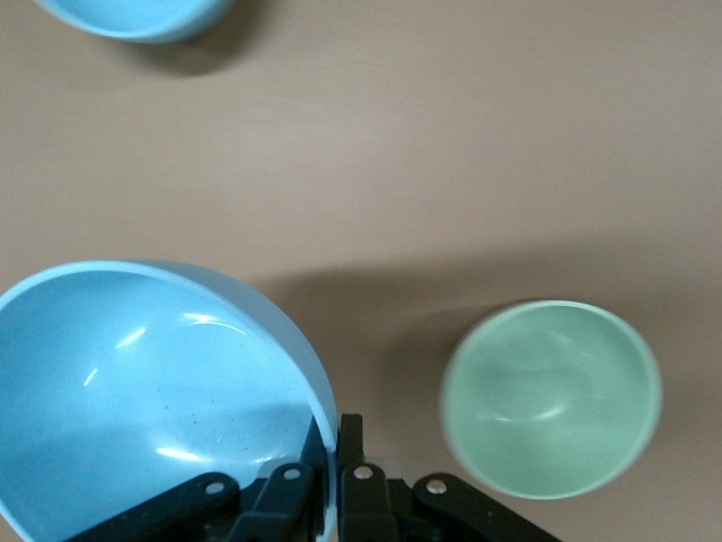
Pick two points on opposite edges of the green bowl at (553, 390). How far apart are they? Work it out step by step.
Physical size ≈ 13.3 cm
Edges: (441, 399), (660, 399)
Apparent size = 660 - 441 = 219 px
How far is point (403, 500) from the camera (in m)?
0.112
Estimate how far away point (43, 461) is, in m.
0.162
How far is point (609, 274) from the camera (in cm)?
31.3
